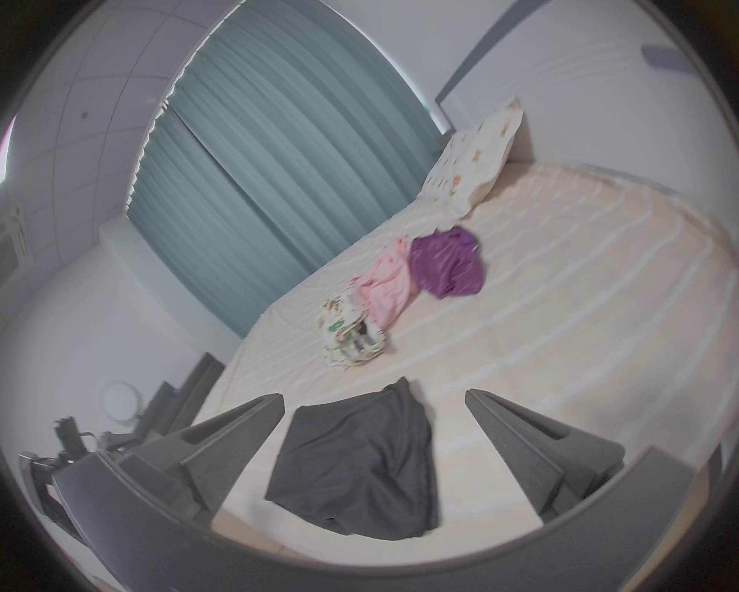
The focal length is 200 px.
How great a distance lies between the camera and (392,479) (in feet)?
0.617

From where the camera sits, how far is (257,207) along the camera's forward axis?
1583 millimetres

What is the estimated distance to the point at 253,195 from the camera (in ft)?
4.987

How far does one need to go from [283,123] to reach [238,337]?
2701mm

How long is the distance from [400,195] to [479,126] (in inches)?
40.52

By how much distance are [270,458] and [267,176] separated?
1875 mm

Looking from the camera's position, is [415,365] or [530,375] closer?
[530,375]

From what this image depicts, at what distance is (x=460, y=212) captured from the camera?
0.585m

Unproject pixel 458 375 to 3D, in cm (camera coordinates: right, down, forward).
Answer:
(12.9, 11.3, 26.0)

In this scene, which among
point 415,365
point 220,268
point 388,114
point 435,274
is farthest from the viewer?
point 220,268

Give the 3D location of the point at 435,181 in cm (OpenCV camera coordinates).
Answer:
(32.8, -57.2, 87.8)

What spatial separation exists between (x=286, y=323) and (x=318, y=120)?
1487mm

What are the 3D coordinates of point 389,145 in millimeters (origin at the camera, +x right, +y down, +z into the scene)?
(154, -1143, 1283)

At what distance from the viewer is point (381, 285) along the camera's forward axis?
0.487 m

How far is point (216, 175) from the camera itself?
139.1 cm

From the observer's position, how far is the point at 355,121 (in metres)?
1.185

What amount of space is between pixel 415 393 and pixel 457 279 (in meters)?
0.225

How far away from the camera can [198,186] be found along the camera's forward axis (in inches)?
56.68

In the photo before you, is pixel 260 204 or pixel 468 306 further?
pixel 260 204

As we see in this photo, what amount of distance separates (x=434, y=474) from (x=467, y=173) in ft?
2.505

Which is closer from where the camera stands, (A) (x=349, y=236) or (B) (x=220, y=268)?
(A) (x=349, y=236)

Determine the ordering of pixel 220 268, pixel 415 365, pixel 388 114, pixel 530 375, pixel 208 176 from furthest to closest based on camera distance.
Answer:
1. pixel 220 268
2. pixel 208 176
3. pixel 388 114
4. pixel 415 365
5. pixel 530 375

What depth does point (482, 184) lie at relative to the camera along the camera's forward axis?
521 mm
